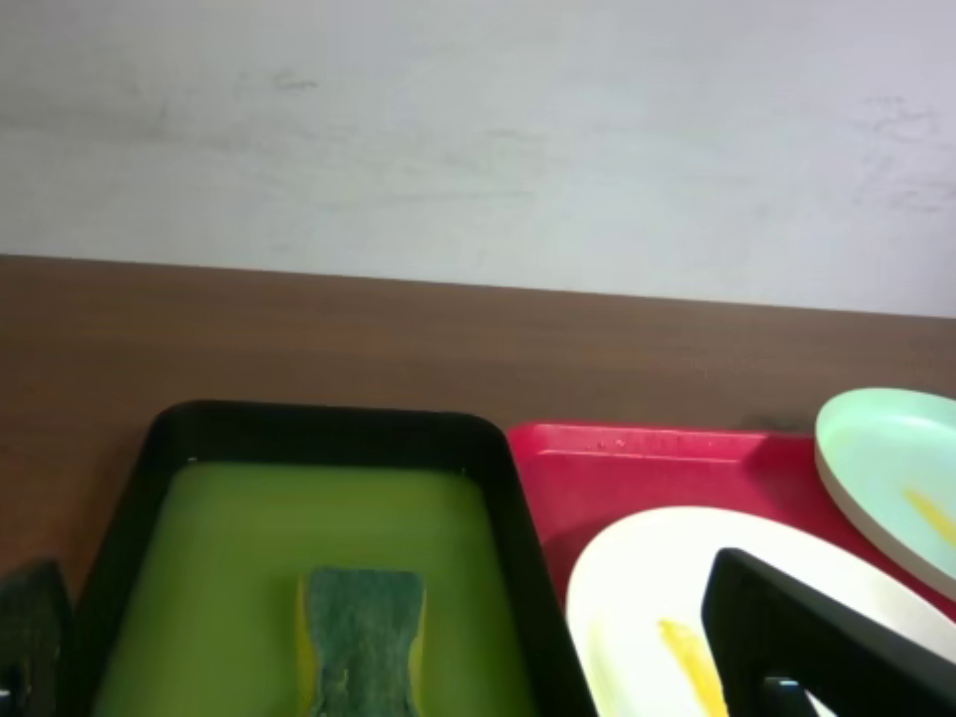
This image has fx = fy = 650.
Q1. Which way should a virtual pan shift the view, left or right, so that the white plate at (640, 574) drifts toward the edge? Answer in JSON.
A1. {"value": "left"}

Q2. Would a gripper entering from the right border of the photo reach the white plate at (640, 574) sooner than one entering from the left border? Answer in JSON.
A2. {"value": "yes"}

